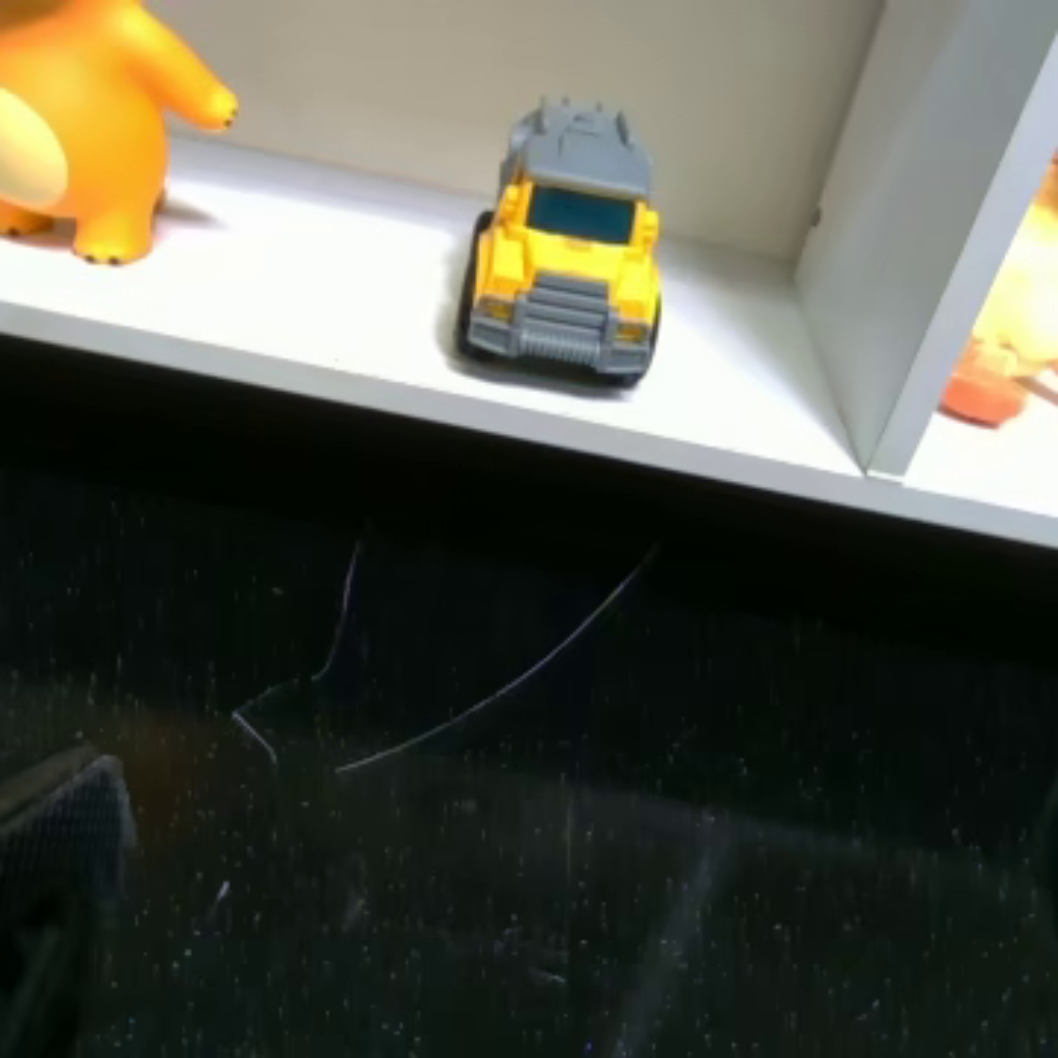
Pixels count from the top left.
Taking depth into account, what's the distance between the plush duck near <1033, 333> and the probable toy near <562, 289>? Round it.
19 centimeters
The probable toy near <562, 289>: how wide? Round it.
6 centimeters
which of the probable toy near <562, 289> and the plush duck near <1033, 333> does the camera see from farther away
the plush duck
